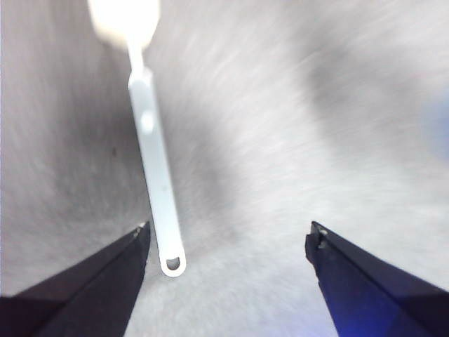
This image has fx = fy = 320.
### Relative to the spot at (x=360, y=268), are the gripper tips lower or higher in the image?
higher

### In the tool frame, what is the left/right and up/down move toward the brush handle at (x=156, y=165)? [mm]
left by 63 millimetres, then down by 21 millimetres

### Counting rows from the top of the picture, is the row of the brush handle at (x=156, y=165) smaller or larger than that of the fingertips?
smaller

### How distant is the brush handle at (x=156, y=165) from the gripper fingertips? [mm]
around 156 millimetres

